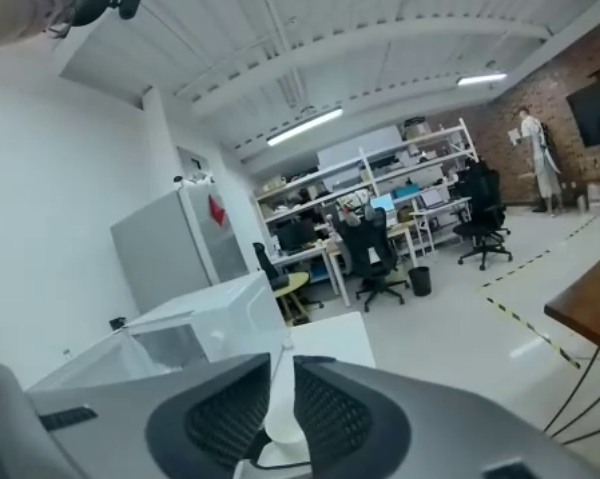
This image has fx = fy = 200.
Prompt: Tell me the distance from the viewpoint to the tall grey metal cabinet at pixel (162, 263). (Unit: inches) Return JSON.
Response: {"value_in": 33.9}

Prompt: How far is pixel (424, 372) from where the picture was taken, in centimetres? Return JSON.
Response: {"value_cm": 106.3}

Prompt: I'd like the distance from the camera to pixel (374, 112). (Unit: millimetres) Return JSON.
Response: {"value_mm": 3440}

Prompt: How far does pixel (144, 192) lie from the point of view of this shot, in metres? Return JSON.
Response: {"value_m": 1.295}

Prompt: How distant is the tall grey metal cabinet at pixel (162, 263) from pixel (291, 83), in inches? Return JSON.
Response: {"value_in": 106.1}

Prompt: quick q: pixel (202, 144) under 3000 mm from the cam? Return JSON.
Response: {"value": true}

